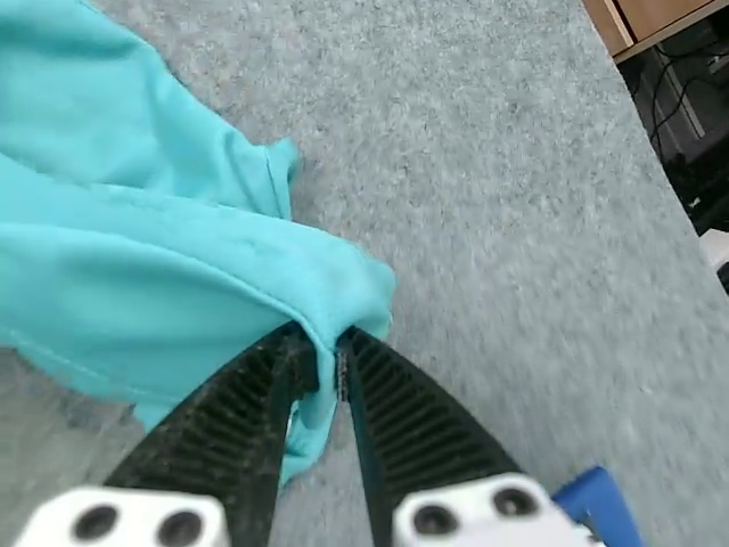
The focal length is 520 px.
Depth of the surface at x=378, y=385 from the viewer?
Around 4.4 inches

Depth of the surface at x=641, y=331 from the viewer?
Around 11.5 inches

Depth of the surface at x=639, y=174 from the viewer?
Around 11.7 inches

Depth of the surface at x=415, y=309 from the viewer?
Around 10.1 inches

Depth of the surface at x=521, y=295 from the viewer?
Around 10.7 inches

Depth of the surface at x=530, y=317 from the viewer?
Around 10.8 inches

